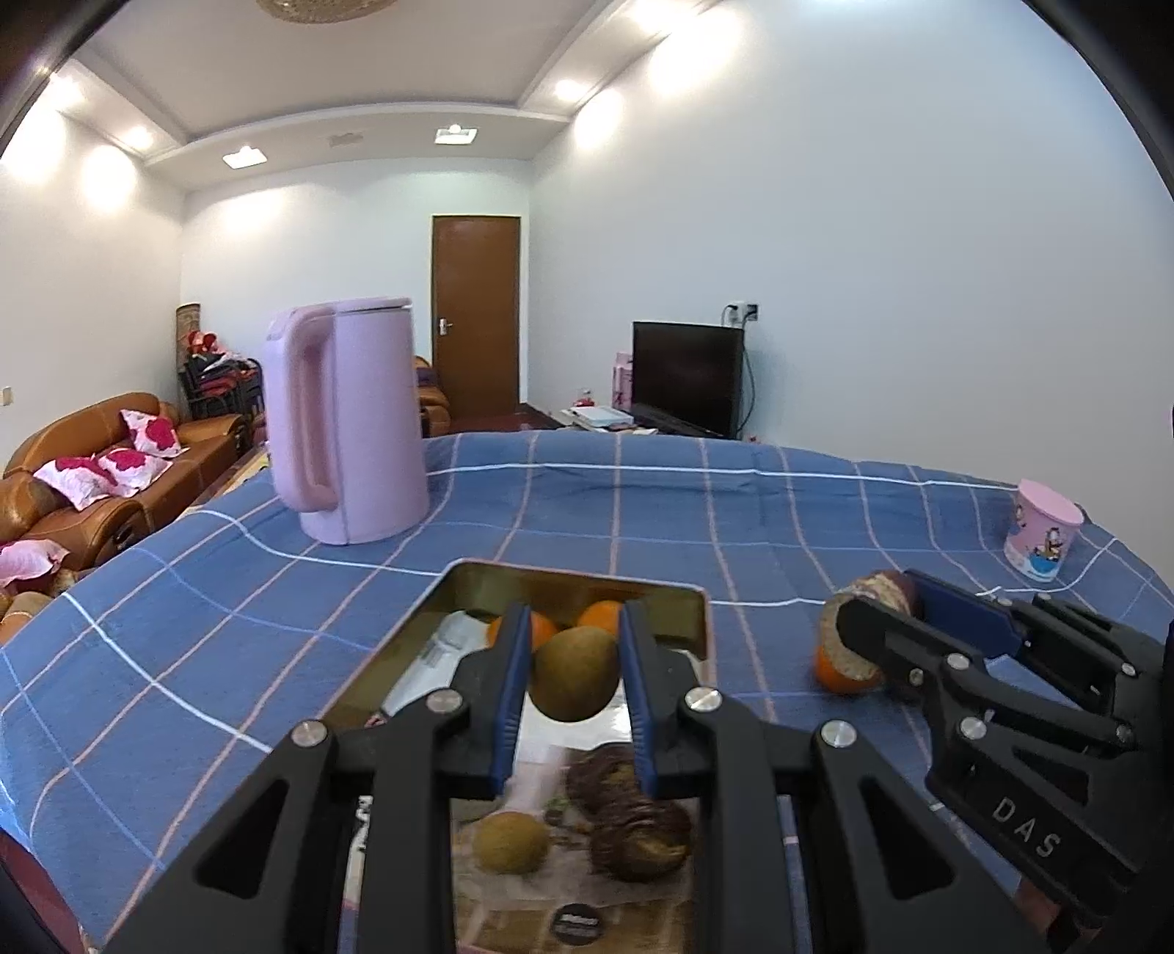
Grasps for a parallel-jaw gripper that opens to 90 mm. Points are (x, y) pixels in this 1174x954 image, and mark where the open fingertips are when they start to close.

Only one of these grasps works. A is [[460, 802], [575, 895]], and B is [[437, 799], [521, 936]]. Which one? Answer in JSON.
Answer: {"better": "A", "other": "slips"}

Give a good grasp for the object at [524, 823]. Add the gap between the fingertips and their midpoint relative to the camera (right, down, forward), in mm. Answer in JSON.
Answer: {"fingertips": [[495, 804], [533, 896]], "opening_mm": 45, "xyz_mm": [-23, 130, 130]}

